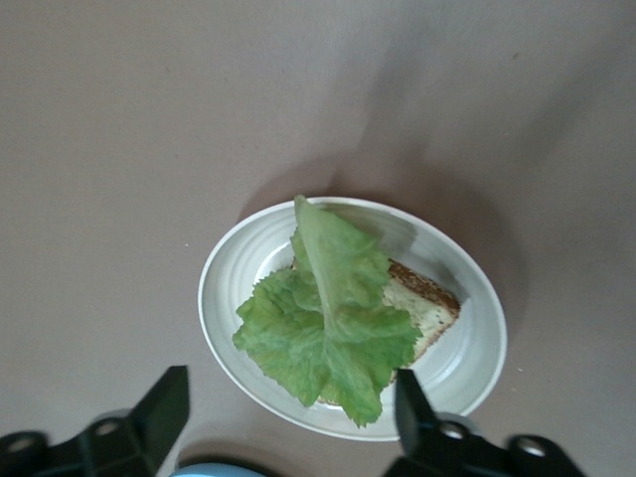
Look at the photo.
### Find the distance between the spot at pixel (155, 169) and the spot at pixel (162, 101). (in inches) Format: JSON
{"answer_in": 1.8}

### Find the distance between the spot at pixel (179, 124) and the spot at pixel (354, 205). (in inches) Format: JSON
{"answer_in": 4.7}

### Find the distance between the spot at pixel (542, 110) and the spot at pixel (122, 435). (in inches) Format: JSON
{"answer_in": 8.4}

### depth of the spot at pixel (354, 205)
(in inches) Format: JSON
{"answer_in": 8.1}

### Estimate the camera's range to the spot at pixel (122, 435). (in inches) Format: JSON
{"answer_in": 4.1}

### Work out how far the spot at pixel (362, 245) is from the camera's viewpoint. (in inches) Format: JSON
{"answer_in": 7.8}

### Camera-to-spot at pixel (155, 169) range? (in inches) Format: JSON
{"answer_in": 9.9}

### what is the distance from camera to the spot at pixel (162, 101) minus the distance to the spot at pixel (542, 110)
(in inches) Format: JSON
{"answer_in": 1.7}

